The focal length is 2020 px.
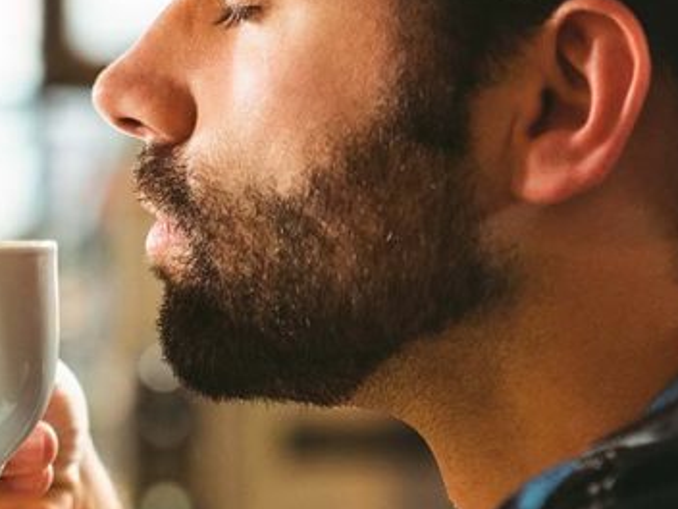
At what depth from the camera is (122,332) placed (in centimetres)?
350

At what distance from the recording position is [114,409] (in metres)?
3.60

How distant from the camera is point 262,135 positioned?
41.9 inches

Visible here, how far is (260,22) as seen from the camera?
108cm

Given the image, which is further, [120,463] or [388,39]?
[120,463]

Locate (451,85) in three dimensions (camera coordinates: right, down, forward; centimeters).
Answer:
(6, -9, 105)

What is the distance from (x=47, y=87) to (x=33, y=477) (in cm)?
299

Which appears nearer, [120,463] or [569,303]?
[569,303]

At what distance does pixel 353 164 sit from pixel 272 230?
0.05 metres

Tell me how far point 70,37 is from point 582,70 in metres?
3.06

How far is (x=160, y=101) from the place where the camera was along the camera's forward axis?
1.08 metres

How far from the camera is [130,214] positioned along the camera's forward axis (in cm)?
357

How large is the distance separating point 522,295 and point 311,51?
170mm

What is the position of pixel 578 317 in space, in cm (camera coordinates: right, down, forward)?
(12, 3, 105)

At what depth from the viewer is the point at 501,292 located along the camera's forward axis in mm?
1051

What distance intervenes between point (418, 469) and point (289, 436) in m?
0.29

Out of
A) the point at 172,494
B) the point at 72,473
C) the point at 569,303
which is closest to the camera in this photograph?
the point at 569,303

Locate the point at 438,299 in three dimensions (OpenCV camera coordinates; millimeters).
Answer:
(51, 23, 1045)

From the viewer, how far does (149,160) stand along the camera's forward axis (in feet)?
3.57

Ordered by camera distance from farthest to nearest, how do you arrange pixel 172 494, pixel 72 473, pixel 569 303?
pixel 172 494, pixel 72 473, pixel 569 303

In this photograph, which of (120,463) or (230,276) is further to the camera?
(120,463)

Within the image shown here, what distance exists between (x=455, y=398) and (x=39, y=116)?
3.05 m

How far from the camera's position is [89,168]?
13.2 ft
